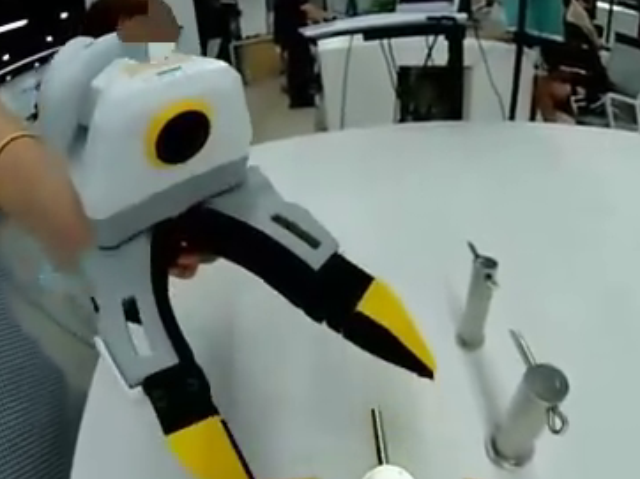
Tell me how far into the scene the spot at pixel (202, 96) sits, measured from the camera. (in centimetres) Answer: approximately 12 centimetres
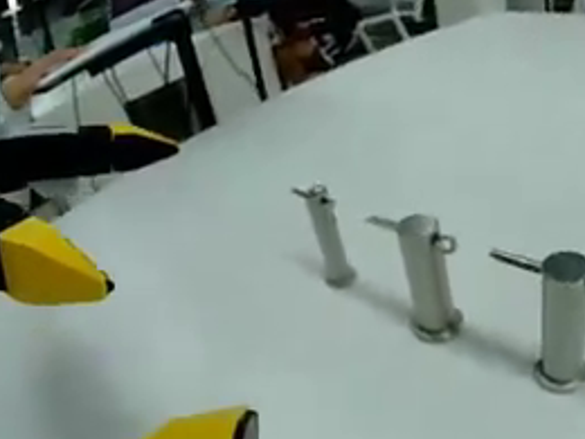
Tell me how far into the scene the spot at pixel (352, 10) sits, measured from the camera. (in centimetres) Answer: approximately 220 centimetres
